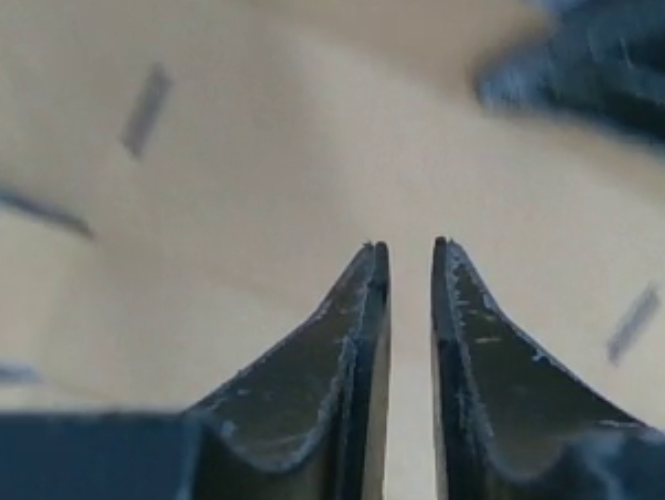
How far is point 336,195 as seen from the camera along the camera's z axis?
276 mm

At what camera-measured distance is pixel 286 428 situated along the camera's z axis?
0.077 metres

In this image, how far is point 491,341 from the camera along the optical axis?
0.100m

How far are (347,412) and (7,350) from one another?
0.220m

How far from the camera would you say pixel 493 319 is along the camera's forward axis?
108mm

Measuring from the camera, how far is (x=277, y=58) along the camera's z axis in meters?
0.254

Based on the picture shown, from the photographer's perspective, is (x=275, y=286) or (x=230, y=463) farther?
(x=275, y=286)

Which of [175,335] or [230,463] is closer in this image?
[230,463]

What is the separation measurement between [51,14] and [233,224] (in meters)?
0.084

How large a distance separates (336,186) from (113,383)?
0.319 ft

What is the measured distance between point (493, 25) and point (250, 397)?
171 millimetres

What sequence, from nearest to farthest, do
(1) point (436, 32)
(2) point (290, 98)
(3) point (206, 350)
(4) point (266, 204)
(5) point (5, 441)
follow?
(5) point (5, 441) → (1) point (436, 32) → (2) point (290, 98) → (4) point (266, 204) → (3) point (206, 350)

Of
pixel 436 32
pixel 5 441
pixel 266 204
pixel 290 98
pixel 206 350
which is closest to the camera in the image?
pixel 5 441

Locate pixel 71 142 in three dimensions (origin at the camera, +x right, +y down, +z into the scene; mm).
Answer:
(-79, -33, 271)

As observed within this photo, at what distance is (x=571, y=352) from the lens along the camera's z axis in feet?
1.078

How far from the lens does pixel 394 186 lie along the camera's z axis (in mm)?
275

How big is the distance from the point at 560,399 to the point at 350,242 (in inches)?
7.99

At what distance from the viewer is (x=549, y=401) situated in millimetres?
82

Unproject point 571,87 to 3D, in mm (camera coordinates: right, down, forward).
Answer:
(63, -43, 221)

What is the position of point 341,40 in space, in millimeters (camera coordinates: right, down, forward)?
(3, -61, 248)

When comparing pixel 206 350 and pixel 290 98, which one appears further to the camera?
pixel 206 350

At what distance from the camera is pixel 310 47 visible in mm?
250

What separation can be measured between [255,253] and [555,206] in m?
0.101
